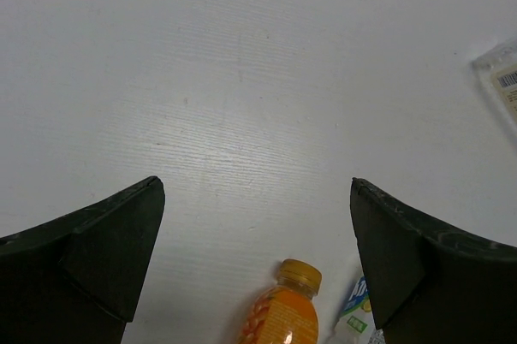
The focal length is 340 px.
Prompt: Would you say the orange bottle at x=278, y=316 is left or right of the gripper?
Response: That's right.

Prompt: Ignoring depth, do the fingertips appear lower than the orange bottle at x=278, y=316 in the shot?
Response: No.

